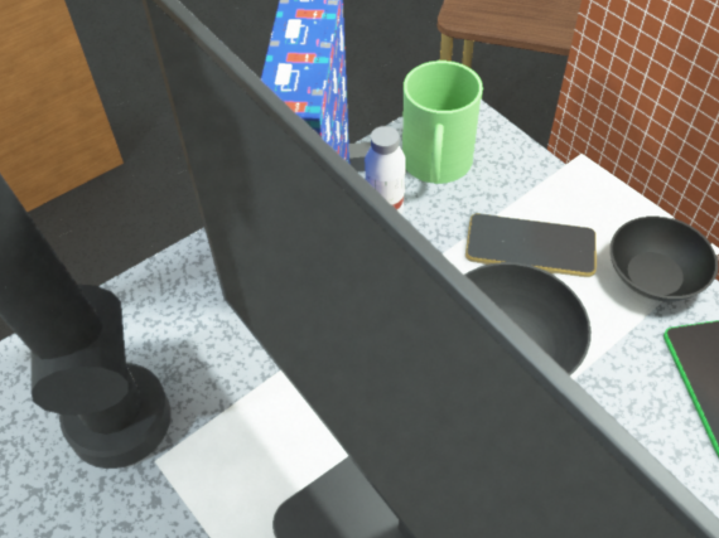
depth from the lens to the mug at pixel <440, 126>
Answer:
About 35.0in.
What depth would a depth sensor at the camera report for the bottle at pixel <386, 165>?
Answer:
About 34.1in from the camera.
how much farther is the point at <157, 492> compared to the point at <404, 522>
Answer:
4.3in farther.
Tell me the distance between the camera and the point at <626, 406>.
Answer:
I'd estimate 31.1in.
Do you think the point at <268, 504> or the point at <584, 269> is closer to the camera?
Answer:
Pretty sure it's the point at <268, 504>.
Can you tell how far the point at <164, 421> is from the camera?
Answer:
30.2in from the camera.
